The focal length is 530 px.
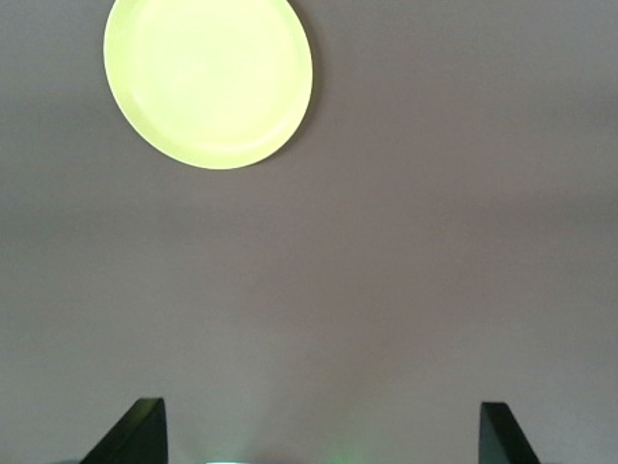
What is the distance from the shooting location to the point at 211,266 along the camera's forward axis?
0.585m

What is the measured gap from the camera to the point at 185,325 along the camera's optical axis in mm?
622

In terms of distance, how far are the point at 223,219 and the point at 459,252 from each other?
245mm

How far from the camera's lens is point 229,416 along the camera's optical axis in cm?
67.4

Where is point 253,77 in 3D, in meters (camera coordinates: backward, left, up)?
(-0.490, 0.049, 0.141)

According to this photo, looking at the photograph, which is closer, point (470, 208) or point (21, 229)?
point (470, 208)

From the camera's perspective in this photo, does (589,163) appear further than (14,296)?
No

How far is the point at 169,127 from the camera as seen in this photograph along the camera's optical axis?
520 mm

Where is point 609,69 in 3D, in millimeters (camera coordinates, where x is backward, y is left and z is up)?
(-448, -269, 146)

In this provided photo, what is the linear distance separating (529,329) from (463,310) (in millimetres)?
80

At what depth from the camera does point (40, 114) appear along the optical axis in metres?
0.535

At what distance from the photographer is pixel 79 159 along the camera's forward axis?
549mm

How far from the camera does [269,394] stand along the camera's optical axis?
0.652 metres

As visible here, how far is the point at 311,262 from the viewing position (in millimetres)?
568

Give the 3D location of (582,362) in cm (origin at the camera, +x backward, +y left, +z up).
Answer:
(-58.3, -31.4, -15.1)

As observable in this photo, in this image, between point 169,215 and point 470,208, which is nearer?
point 470,208

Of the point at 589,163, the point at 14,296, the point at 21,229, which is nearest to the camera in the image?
the point at 589,163

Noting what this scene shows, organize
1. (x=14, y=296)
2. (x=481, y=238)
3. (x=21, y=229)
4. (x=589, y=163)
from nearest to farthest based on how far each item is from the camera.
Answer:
(x=589, y=163)
(x=481, y=238)
(x=21, y=229)
(x=14, y=296)

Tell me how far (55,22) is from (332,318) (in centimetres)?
39.3

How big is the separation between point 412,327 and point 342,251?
0.121 meters

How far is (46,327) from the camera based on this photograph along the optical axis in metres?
0.644

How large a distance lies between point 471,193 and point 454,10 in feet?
0.563

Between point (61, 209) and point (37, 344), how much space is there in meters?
0.185
